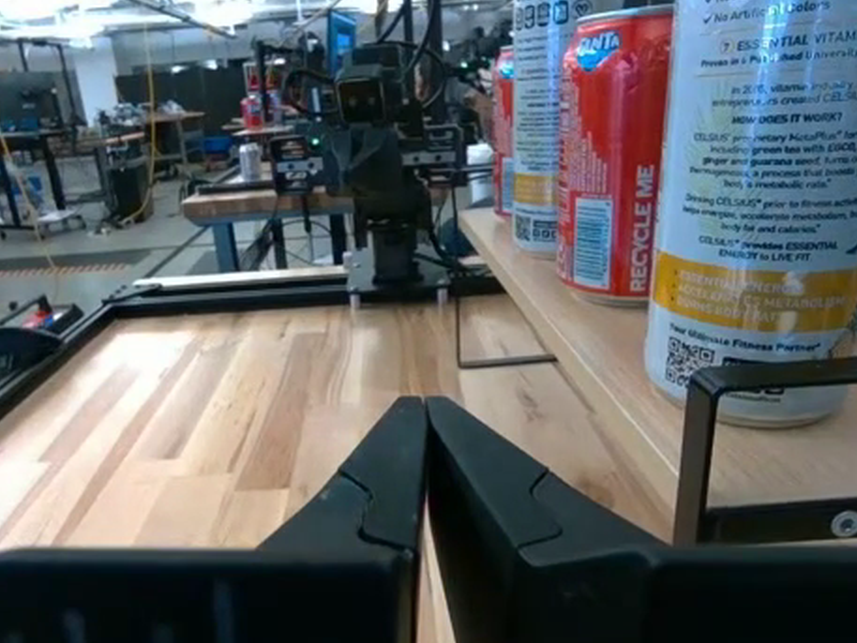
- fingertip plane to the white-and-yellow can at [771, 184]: 6 cm
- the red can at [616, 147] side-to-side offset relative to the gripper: right by 9 cm
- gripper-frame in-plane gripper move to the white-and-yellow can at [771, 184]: right by 9 cm and up by 4 cm
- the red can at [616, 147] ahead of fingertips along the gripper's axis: 16 cm
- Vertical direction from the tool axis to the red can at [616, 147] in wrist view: up
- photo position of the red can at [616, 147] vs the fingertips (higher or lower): higher
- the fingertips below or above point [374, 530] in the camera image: above
